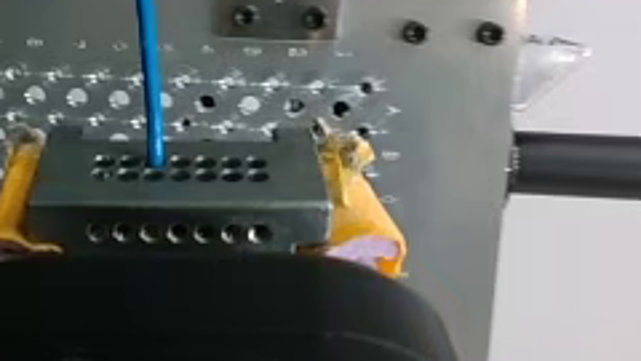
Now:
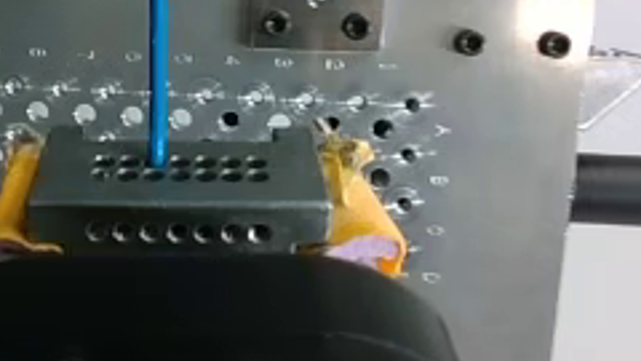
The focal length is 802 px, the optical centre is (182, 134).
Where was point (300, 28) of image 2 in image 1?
[266, 20]
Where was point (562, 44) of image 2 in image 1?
[497, 33]
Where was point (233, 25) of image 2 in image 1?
[207, 17]
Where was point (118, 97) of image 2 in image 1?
[107, 82]
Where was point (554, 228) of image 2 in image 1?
[494, 199]
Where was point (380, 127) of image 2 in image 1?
[339, 108]
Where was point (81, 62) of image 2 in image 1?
[73, 51]
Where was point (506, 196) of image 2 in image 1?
[450, 168]
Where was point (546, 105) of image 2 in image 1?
[484, 87]
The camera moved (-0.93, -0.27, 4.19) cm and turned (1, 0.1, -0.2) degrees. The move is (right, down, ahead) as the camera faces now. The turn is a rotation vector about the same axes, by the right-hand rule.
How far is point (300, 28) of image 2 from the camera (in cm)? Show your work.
Match in image 1: (266, 20)
Lens distortion: small
With the camera's turn undone = (266, 20) rotated by (-1, -0.1, 0.2) degrees = (265, 35)
Shift in x = 265 - 300 = -35 px
Pixels from centre = 265 - 182 = 83 px
Depth = (focal length * move right - pixels from centre * move ahead) / shift = (802 * (-0.93) - 83 * 4.19) / (-35) = (-745.86 - 347.77) / (-35) = -1093.63 / (-35) = 31.2 cm
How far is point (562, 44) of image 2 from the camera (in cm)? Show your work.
Match in image 1: (497, 33)
Lens distortion: small
With the camera's turn undone = (497, 33) rotated by (-1, -0.1, 0.2) degrees = (495, 48)
Shift in x = 495 - 562 = -67 px
Pixels from centre = 495 - 182 = 313 px
Depth = (focal length * move right - pixels from centre * move ahead) / shift = (802 * (-0.93) - 313 * 4.19) / (-67) = (-745.86 - 1311.47) / (-67) = -2057.33 / (-67) = 30.7 cm
